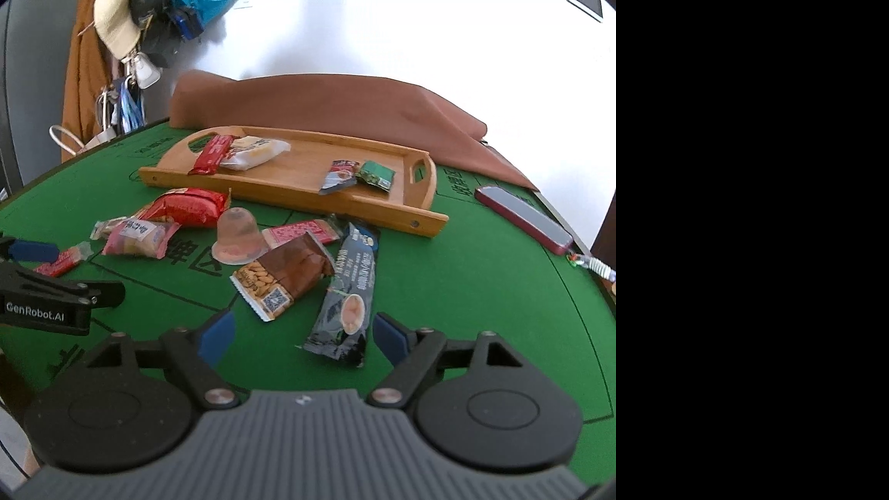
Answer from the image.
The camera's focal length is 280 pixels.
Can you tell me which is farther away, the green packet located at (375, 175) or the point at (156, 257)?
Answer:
the green packet located at (375, 175)
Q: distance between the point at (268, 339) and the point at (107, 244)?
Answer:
~17.4cm
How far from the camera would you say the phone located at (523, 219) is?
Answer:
~29.9cm
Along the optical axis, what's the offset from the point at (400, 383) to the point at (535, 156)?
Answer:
~72.7cm
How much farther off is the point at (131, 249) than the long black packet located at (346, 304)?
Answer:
~3.6cm
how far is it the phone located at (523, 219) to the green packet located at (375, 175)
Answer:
~21.4cm
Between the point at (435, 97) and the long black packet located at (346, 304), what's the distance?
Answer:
~62.6cm
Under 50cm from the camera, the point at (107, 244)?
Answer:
yep
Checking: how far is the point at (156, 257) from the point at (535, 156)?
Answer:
~120.9cm
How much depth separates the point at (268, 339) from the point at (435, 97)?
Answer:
~40.3cm
